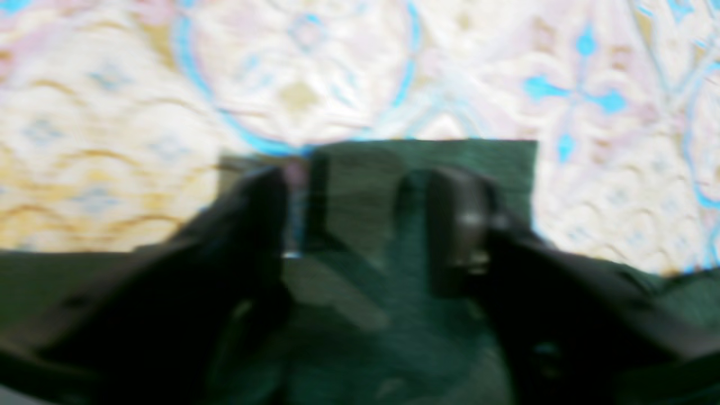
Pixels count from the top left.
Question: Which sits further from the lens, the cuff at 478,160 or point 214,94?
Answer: The cuff at 478,160.

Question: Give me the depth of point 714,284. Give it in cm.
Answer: 17.4 centimeters.

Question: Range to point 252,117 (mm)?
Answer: 109 millimeters.

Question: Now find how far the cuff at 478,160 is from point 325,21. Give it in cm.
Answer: 8.1 centimeters.

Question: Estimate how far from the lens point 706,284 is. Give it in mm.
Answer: 172 millimeters.

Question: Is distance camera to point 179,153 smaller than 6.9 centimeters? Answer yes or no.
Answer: No.

